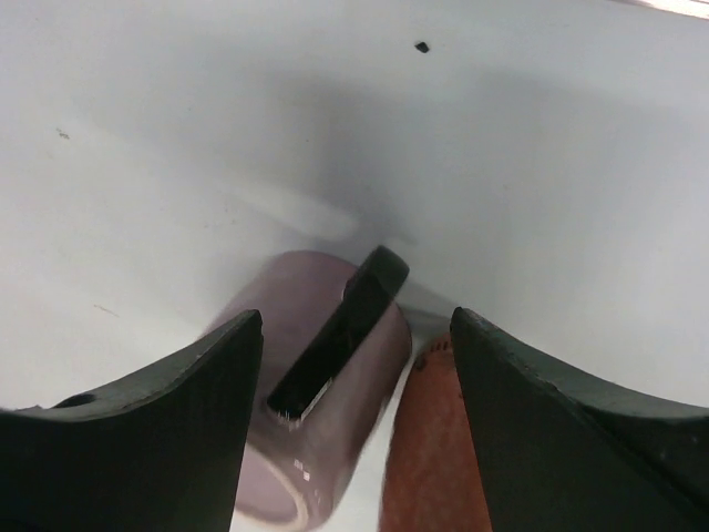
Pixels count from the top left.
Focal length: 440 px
Which object, the point at [500, 354] or the point at [21, 185], has more distance to the camera?
=> the point at [21, 185]
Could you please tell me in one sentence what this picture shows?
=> Two dark gripper fingers reach over a pale surface towards a mauve, rounded object with a black bar on it, beside a reddish-brown object.
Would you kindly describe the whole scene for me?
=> The view looks onto a whitish surface with soft shadows and a few small dark specks. Near the bottom, a mauve, cup-like object with a black bar along it sits between two dark gripper fingers. A reddish-brown, rounded object is next to it, partly hidden by the right finger.
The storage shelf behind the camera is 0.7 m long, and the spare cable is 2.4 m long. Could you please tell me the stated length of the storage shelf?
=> 0.7 m
Depth-wise, the point located at [427, 467] or the point at [422, 356]: which comes first?
=> the point located at [427, 467]
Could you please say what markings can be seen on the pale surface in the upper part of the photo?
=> It has a few small dark specks and faint marks.
How far into the scene is the black handle located at [334, 367], counting from the camera?
=> 0.134 meters
